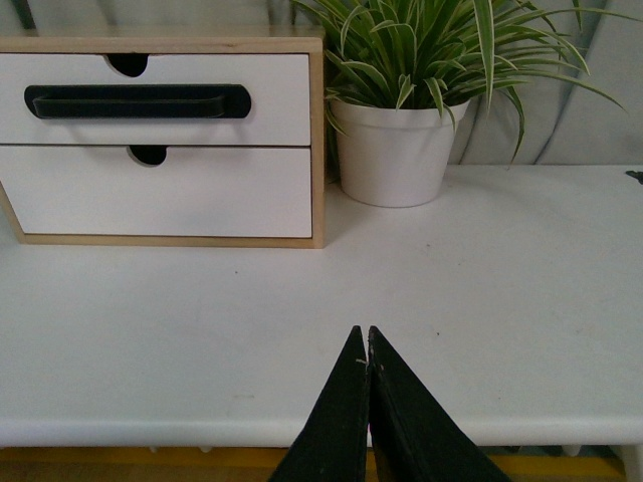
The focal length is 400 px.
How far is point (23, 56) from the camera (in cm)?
34.4
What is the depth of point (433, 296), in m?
0.38
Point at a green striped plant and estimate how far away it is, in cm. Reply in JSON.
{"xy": [403, 54], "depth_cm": 44.0}
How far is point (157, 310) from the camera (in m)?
0.36
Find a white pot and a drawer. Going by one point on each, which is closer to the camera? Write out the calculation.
White pot: pixel (394, 151), depth ≈ 47.8 cm
Drawer: pixel (275, 80), depth ≈ 35.1 cm
Comparison: 35.1 < 47.8
Answer: drawer
